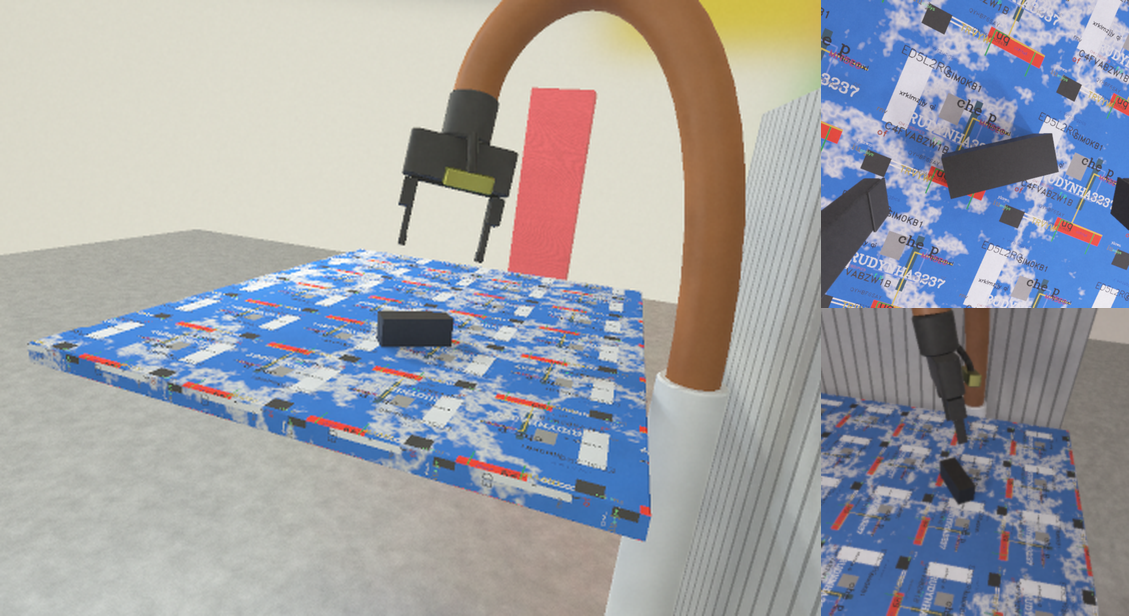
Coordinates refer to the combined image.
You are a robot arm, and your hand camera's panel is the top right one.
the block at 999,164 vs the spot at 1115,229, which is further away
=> The spot at 1115,229
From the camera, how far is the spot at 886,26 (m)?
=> 0.218 m
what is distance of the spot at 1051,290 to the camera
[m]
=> 0.272 m
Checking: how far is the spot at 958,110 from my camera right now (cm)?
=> 23.6 cm
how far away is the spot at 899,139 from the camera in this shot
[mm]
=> 230 mm
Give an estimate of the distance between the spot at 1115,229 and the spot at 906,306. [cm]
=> 28.1 cm
